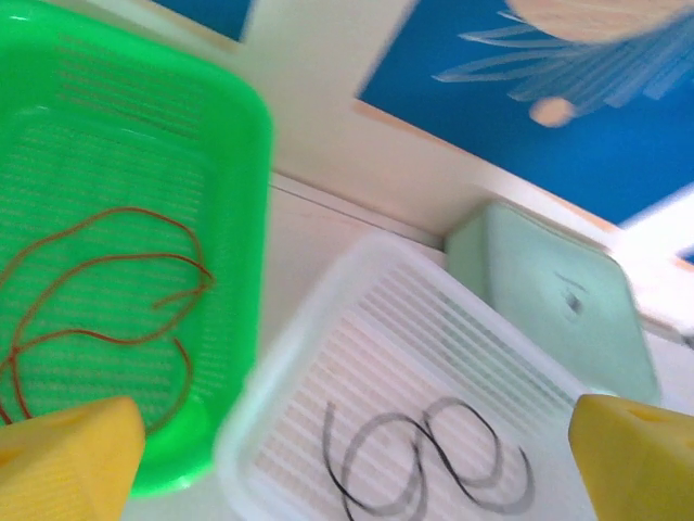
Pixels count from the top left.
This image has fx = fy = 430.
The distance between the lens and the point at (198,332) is 37.3cm.
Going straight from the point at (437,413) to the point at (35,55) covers 51.1cm.
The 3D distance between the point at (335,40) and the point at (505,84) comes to 17.3cm.
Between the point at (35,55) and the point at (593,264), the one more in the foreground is the point at (35,55).
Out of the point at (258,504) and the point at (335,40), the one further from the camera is the point at (335,40).
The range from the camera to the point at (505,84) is 42.1cm.
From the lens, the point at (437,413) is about 45.2cm away.
